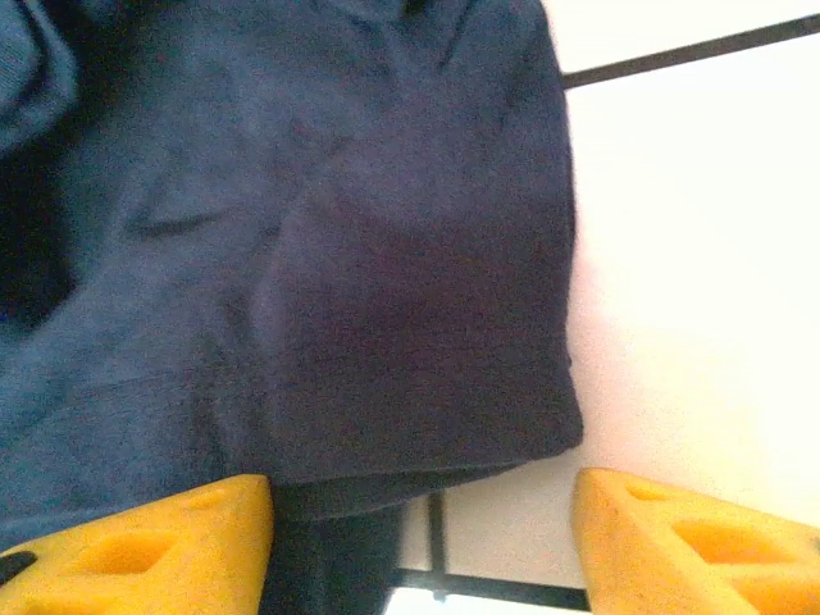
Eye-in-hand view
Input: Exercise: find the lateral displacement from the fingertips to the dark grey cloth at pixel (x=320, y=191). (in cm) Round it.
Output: left by 2
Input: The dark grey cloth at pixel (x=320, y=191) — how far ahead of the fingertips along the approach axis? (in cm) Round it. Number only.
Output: 4
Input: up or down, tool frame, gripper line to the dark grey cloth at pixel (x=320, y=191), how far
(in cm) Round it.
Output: up by 5
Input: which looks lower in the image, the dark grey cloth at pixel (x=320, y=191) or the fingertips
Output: the fingertips
